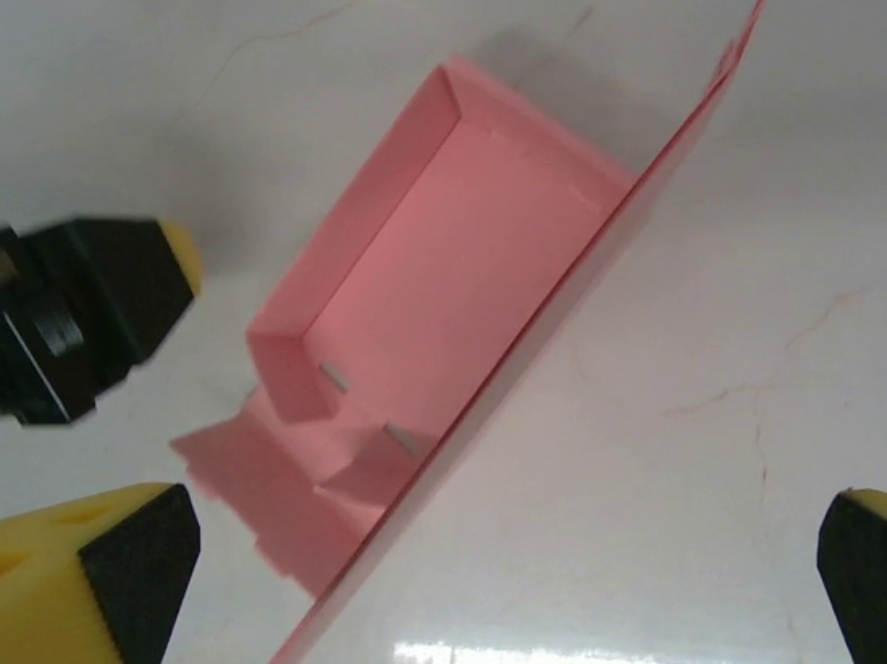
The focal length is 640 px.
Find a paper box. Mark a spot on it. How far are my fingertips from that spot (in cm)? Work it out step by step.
Where the fingertips would meet: at (508, 519), depth: about 9.4 cm
Paper box: at (456, 262), depth: about 29.5 cm
Ahead = object depth - fingertip depth = 29.5 - 9.4 = 20.1 cm
Right of the fingertips: about -2.1 cm
Down from the fingertips: about -4.8 cm
Straight-line distance = sqrt(ahead^2 + right^2 + down^2) = sqrt(20.1^2 + (-2.1)^2 + (-4.8)^2) = 20.8 cm
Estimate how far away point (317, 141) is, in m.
0.323
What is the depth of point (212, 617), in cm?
31.2
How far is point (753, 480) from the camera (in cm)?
25.2
